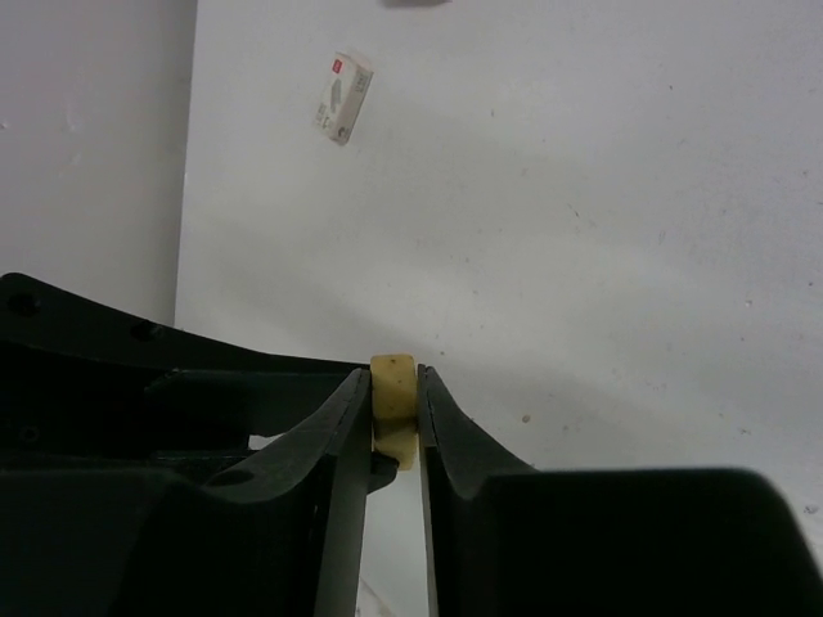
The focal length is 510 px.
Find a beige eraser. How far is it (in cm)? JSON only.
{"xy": [392, 373], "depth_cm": 14.5}
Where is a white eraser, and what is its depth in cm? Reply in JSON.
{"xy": [350, 80], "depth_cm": 35.1}
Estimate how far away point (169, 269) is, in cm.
69.3
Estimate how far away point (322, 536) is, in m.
0.065
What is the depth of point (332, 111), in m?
0.367
